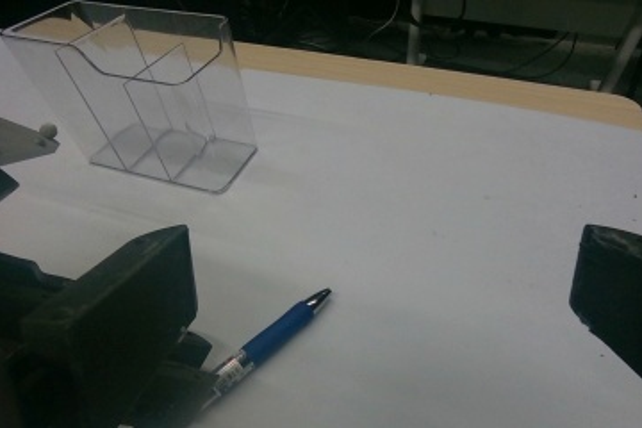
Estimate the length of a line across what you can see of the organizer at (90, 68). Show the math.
Physical size ≈ 13.4 cm
Edge pixels: (36, 84), (247, 107)
Apparent size = √((247 − 36)² + (107 − 84)²) = 212 px
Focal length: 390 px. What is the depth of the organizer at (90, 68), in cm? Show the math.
Distance from the camera = focal length × physical size / apparent size = 390 × 13.4 / 212 = 24.7 cm
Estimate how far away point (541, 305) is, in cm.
20.9
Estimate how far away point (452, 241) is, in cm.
24.1
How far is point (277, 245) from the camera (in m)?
0.243
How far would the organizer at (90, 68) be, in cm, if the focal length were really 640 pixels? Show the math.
Distance from the camera = focal length × physical size / apparent size = 640 × 13.4 / 212 = 40.5 cm
